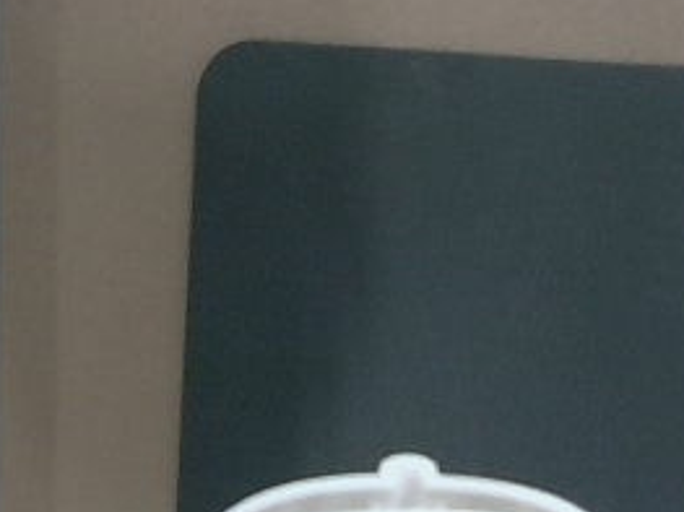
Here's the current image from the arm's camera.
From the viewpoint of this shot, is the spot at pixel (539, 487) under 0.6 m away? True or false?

True.

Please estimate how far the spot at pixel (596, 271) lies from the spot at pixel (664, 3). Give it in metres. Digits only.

0.057

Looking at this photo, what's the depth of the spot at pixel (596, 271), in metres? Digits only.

0.250

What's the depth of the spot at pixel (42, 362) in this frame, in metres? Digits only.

0.236

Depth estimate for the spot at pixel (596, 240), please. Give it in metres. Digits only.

0.250

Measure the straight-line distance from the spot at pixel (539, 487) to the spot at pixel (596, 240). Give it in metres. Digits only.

0.052

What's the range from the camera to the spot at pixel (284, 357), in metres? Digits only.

0.242

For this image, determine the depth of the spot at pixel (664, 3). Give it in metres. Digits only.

0.250

